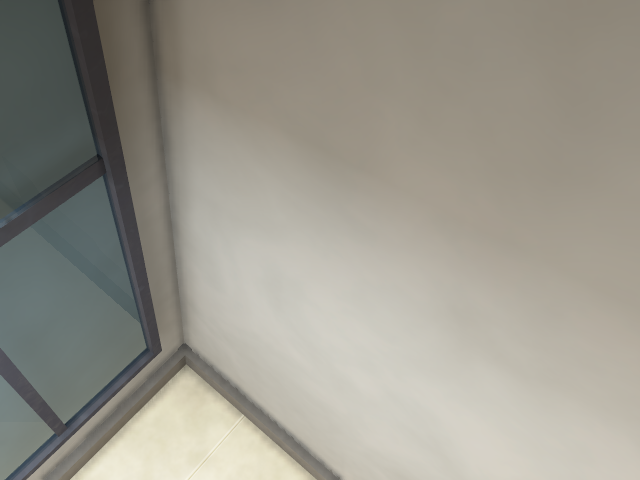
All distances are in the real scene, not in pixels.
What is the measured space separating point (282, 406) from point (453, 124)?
1.455 m

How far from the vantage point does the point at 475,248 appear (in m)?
0.844

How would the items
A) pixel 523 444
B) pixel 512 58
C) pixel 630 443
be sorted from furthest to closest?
pixel 523 444
pixel 630 443
pixel 512 58

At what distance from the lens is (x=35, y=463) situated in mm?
1544

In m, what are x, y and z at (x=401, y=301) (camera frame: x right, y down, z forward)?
(0.149, 0.112, 1.063)

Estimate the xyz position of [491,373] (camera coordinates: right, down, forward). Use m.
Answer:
(0.303, 0.235, 1.026)

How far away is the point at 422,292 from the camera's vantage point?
1.002 metres

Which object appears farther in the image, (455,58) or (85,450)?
(85,450)

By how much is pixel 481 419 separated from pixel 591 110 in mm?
742

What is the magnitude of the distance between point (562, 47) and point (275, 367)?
4.461 ft

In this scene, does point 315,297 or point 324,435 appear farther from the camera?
point 324,435

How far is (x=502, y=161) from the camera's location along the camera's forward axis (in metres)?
0.712

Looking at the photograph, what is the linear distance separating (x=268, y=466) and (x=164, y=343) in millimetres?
599

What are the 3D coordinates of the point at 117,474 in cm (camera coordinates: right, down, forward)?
(-71.7, 83.0, 205.9)

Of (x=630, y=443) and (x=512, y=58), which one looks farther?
(x=630, y=443)

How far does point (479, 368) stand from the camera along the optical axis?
1041mm

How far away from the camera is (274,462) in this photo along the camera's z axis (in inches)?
85.16

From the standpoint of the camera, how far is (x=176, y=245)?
5.319ft

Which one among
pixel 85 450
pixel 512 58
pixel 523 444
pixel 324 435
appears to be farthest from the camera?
pixel 85 450

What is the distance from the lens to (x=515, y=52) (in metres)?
0.610

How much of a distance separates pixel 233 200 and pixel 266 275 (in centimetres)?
22.3

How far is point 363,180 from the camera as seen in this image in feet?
2.980

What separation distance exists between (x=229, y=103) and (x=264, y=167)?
5.19 inches
